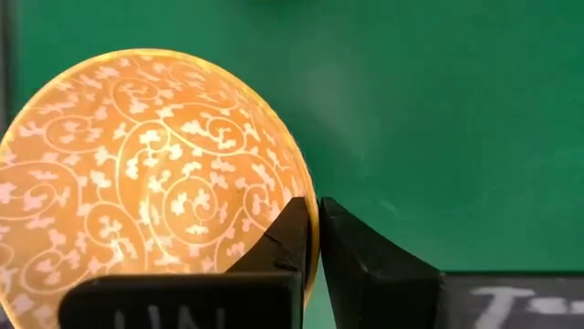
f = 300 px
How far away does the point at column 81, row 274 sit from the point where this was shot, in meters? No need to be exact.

The point at column 81, row 274 sits about 0.13 m away.

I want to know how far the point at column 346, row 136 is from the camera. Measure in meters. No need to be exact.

0.17 m, roughly.

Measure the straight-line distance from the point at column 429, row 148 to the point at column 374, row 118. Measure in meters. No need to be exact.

Around 0.03 m.

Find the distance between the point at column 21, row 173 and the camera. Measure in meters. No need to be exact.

It's roughly 0.12 m from the lens.

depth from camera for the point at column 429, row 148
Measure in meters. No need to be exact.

Somewhere near 0.16 m.

